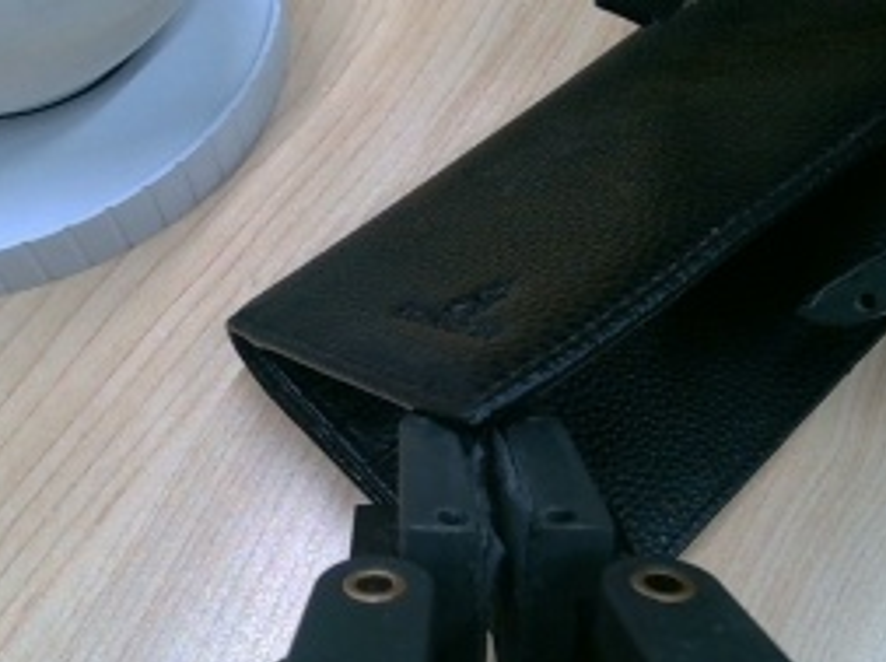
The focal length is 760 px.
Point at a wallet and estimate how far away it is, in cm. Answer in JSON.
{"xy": [579, 285], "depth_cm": 10.3}
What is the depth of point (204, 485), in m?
0.16
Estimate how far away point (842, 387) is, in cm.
17.5
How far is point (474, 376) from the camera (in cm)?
9.6
